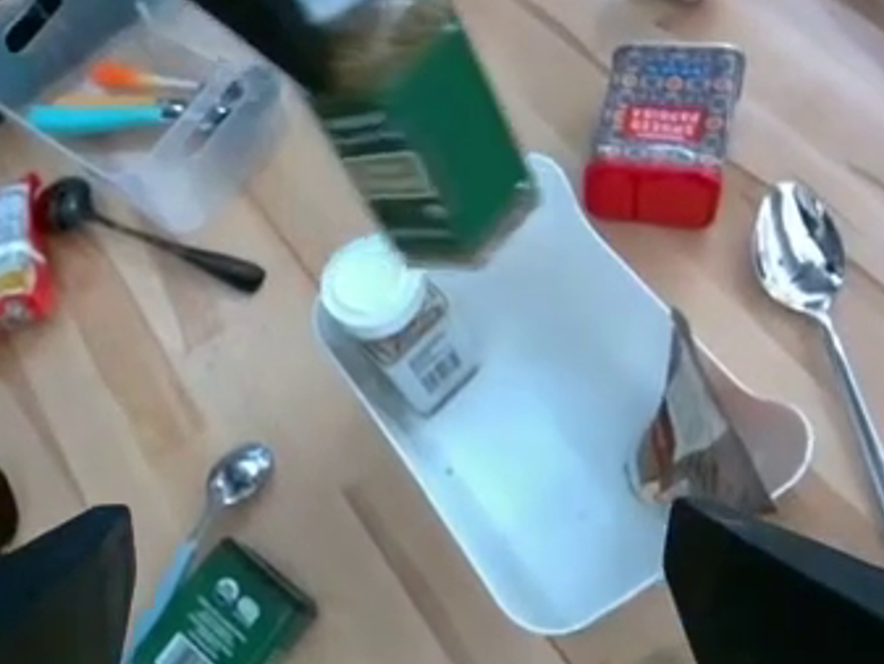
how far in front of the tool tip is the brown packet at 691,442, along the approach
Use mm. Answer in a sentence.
The fingertips would come level with the brown packet at 691,442 after a forward move of 224 mm.
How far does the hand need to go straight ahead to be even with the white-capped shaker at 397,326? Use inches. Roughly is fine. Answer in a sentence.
Along where the gripper points, the separation between its tips and the white-capped shaker at 397,326 is 10 in.
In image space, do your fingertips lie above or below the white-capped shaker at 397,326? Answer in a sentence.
The fingertips appear below the white-capped shaker at 397,326 in the camera image.
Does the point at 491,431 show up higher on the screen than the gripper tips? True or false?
True.
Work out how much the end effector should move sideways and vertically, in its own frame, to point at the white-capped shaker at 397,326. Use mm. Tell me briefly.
The gripper should go 14 mm right and 42 mm down.
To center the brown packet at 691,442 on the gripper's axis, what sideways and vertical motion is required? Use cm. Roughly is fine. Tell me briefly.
Shift 13 cm right and 8 cm down.
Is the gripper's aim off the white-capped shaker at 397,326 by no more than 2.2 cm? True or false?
false
